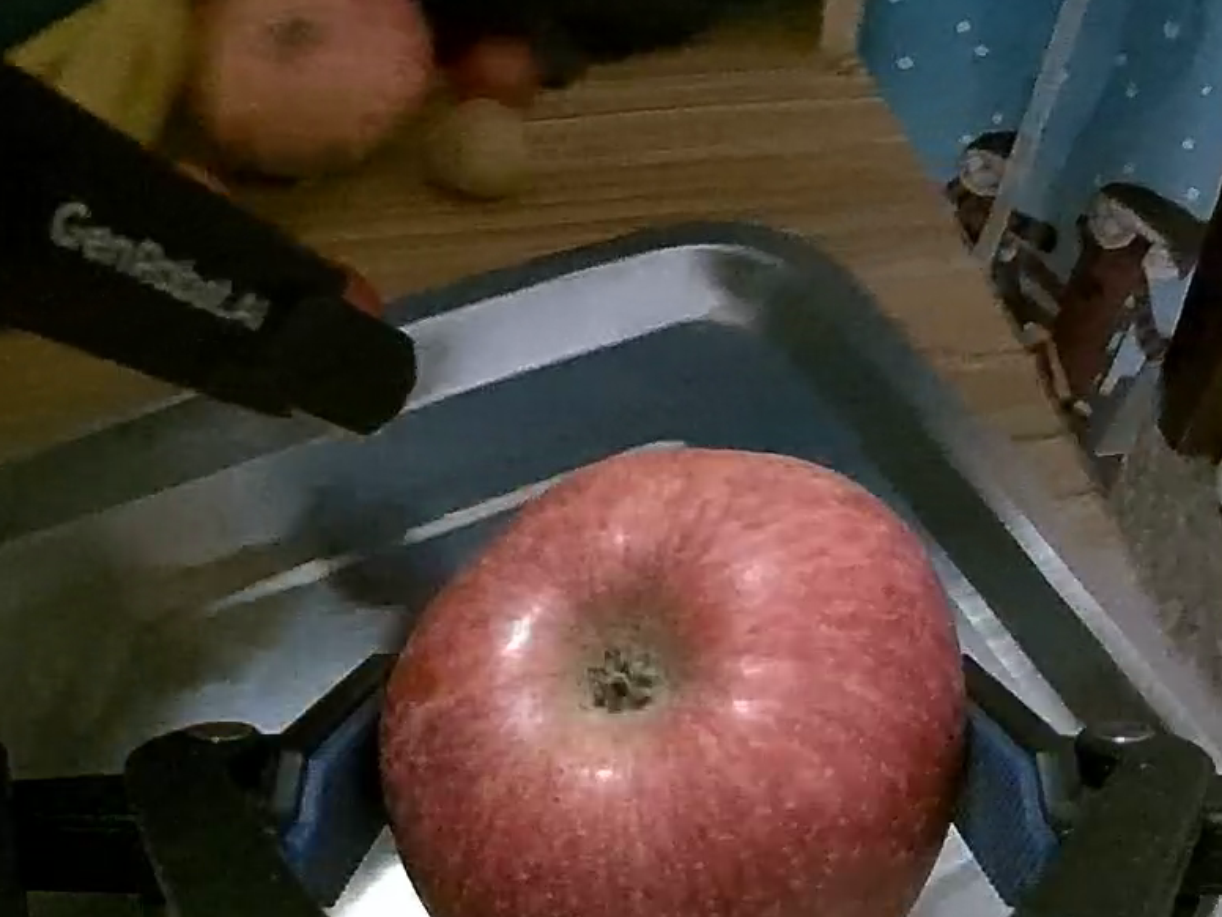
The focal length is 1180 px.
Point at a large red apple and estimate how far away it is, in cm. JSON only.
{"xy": [671, 742], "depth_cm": 9.8}
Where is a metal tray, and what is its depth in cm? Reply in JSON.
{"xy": [181, 564], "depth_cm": 22.3}
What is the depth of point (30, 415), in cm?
24.9
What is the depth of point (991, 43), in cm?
47.1
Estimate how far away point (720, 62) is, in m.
0.360
